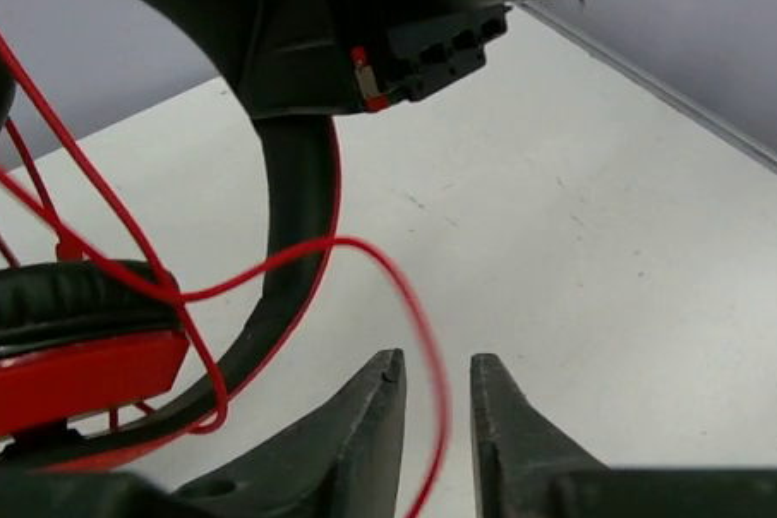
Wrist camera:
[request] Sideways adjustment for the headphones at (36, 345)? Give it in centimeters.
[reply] 9.7 centimeters to the left
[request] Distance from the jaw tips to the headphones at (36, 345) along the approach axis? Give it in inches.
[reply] 0.4 inches
